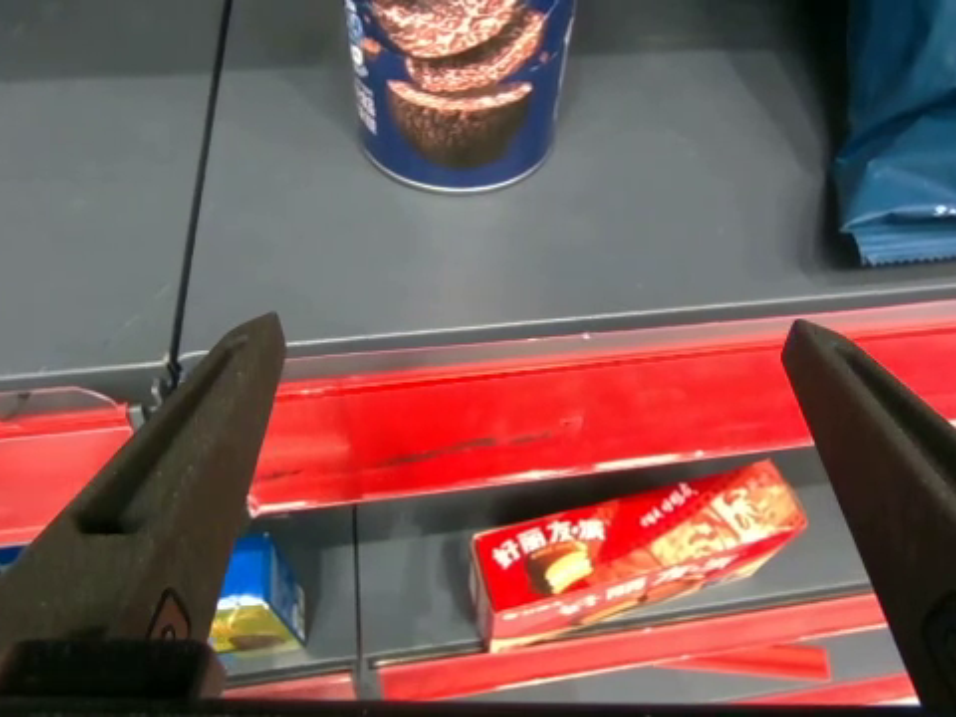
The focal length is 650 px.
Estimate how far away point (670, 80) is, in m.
0.256
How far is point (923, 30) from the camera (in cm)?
18.4
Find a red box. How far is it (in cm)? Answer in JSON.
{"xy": [572, 566], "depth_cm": 44.7}
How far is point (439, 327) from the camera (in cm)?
18.3
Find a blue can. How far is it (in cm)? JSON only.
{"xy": [459, 60], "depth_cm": 18.2}
